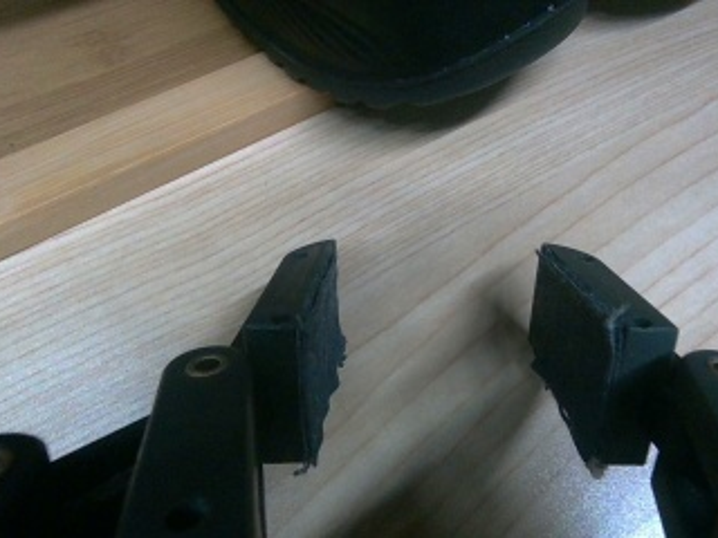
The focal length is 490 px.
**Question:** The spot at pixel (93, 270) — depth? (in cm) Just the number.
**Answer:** 12.0

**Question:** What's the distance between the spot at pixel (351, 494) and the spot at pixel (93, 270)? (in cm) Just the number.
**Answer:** 7.9

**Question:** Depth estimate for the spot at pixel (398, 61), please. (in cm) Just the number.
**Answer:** 10.6

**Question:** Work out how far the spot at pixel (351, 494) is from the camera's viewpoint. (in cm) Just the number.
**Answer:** 9.4

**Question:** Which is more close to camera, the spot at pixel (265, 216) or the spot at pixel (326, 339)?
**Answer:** spot at pixel (326, 339)

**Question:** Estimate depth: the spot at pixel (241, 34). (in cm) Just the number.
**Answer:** 15.0

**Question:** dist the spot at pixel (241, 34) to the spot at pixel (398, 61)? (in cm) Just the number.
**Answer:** 6.7

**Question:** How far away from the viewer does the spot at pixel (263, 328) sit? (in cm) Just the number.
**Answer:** 7.0

